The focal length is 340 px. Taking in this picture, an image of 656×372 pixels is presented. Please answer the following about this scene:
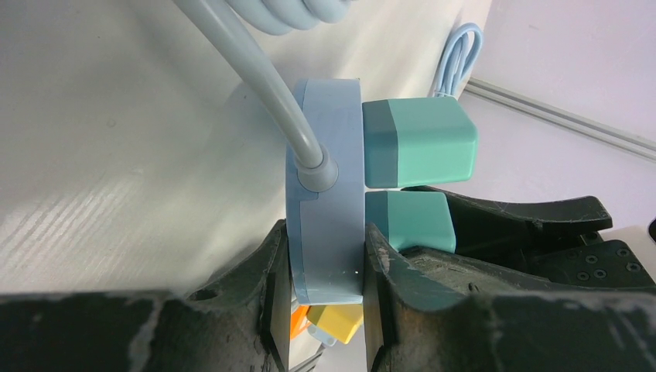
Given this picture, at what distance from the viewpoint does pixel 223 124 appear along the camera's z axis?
0.485 feet

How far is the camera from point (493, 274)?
0.156m

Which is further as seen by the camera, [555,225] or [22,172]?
[555,225]

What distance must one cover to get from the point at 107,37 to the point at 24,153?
0.038 m

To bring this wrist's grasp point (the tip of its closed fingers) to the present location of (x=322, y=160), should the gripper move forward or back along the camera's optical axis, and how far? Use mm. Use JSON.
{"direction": "back", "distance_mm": 39}

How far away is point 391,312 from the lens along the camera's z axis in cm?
7.7

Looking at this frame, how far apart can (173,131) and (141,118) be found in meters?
0.015

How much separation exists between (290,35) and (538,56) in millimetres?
693

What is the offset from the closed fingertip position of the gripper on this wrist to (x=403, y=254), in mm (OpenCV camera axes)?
(35, 13, 8)

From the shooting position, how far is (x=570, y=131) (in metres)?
0.776

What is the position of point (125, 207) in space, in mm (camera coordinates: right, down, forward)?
(-77, 7, 123)

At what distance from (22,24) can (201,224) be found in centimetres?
10.5

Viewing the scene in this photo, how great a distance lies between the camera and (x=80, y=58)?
0.089 m

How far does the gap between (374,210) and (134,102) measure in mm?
114

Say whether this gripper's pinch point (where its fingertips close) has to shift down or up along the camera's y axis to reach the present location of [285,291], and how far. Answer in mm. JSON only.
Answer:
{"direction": "down", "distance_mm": 17}

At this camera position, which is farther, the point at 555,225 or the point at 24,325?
the point at 555,225

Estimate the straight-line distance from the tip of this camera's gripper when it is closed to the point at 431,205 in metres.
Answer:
0.059

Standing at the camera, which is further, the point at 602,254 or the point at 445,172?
the point at 602,254

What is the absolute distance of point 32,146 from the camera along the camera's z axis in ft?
0.292

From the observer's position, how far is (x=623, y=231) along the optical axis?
0.197 meters

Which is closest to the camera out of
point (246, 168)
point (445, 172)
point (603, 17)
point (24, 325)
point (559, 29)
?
point (24, 325)

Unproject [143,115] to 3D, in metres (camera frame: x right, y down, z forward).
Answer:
(-0.064, -0.024, 0.113)

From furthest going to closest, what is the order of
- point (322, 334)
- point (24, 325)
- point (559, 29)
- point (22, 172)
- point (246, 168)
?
1. point (559, 29)
2. point (322, 334)
3. point (246, 168)
4. point (22, 172)
5. point (24, 325)

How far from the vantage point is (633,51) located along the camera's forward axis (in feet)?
1.841

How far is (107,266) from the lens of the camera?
0.421 feet

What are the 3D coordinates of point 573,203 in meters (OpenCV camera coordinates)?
(0.148, 0.010, 0.204)

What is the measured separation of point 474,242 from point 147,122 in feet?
0.618
